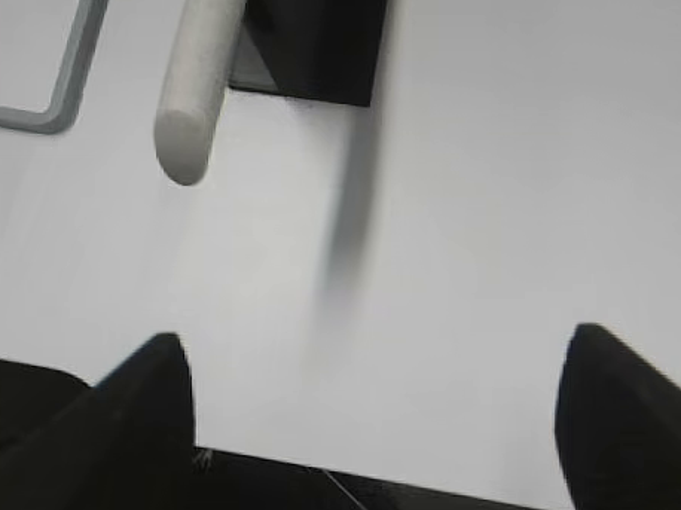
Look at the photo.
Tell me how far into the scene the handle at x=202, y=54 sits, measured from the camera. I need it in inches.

9.6 in

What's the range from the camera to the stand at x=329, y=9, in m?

0.388 m

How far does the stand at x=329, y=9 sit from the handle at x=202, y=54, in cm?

16.3 cm

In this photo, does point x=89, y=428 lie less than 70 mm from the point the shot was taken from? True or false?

false

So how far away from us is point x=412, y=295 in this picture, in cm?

37.0 cm

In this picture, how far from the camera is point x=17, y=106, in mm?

410 mm

